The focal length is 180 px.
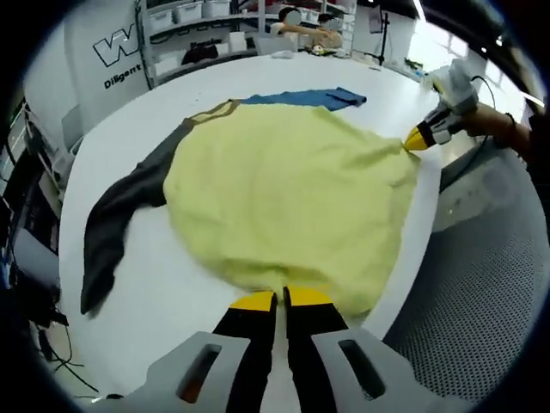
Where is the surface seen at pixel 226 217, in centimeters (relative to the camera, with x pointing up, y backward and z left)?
(-1.1, -19.0, 5.7)

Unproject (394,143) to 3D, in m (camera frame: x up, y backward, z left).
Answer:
(0.110, -0.259, -0.202)

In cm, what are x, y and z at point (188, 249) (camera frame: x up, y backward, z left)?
(-4.4, -17.0, 9.4)

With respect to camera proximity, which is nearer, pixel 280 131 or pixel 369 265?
pixel 369 265

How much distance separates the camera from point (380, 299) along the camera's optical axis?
0.139m

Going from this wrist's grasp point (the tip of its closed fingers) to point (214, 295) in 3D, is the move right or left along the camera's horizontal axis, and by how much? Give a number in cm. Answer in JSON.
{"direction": "left", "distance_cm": 5.7}

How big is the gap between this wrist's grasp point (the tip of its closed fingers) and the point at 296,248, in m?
0.046

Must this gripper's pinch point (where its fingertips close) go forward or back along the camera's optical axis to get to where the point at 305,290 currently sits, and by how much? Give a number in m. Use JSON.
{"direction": "back", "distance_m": 0.023}

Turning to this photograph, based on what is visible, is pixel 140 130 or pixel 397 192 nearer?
pixel 397 192

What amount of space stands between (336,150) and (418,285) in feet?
0.717

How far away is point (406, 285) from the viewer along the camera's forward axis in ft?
0.475

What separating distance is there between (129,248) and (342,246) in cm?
24.6

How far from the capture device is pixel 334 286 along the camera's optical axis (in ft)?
0.436

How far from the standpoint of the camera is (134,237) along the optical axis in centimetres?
17.5

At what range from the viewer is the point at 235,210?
0.644 ft

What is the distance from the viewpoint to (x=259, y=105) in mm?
349

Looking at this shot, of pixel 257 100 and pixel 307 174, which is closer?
pixel 307 174

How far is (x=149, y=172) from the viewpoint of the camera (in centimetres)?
23.0

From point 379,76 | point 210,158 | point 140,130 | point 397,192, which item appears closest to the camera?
point 397,192

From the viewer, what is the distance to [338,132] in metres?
0.292

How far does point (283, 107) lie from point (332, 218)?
0.277 metres

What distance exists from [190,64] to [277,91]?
73.28 inches

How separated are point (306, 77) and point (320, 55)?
894mm

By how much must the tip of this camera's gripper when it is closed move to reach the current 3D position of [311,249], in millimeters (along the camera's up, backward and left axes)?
(12, -37, -32)

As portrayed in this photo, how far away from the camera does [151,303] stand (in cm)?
13.3

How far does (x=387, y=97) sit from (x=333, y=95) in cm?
26.7

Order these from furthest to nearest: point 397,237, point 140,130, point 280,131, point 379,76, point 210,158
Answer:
point 379,76 → point 140,130 → point 280,131 → point 210,158 → point 397,237
